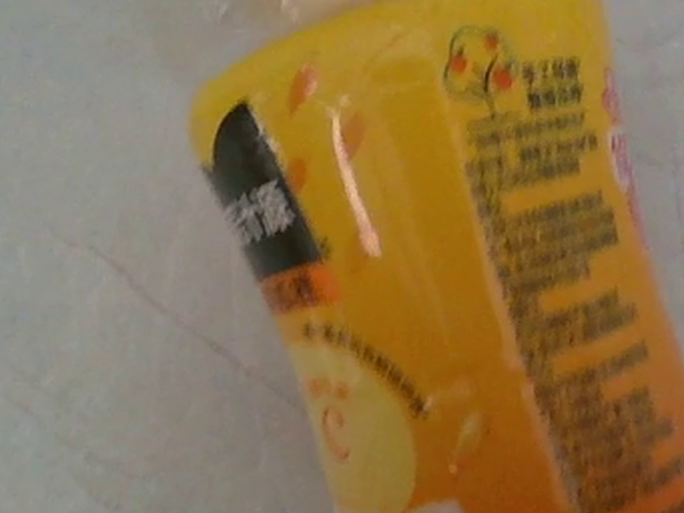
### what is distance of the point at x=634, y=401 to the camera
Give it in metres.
About 0.095 metres.

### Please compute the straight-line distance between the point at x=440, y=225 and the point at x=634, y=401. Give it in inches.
About 1.3 inches.

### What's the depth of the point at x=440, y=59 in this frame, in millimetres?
About 90 millimetres.

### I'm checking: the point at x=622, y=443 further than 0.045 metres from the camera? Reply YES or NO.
YES.

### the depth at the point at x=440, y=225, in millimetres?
About 91 millimetres.

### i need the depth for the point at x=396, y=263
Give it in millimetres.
About 93 millimetres.

